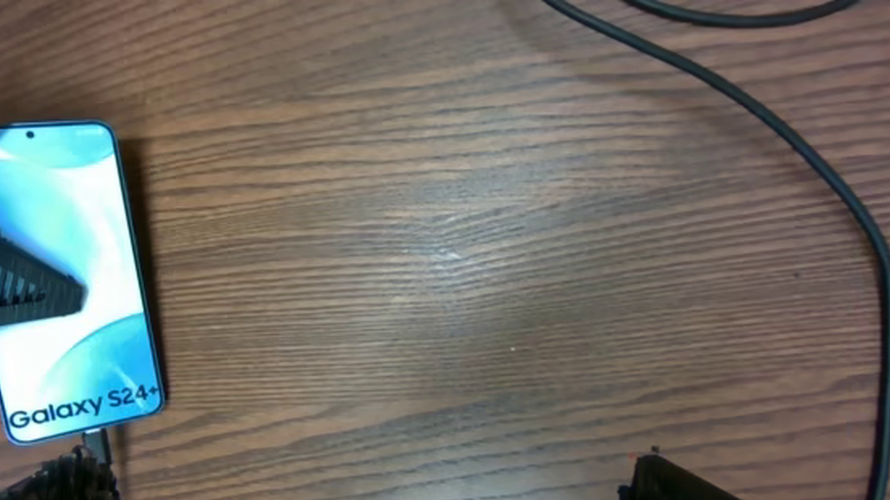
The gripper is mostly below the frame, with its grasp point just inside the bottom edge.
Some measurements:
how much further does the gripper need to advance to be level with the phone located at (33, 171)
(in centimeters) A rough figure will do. 19 centimetres
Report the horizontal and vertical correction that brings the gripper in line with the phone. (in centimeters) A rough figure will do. left 18 centimetres, up 1 centimetre
